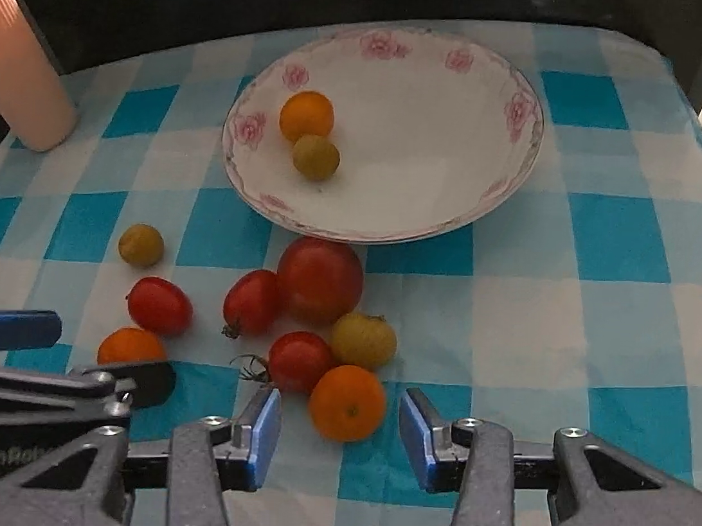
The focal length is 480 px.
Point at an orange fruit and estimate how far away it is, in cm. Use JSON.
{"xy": [307, 117], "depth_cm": 26.7}
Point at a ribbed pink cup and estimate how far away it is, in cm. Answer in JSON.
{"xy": [5, 51], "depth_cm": 25.6}
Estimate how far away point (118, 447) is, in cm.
8.1
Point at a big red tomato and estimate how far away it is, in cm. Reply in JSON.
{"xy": [320, 280], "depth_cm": 21.6}
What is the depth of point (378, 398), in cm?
19.7
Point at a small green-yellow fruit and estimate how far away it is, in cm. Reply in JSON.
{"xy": [315, 157], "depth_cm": 25.8}
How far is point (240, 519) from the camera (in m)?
0.20
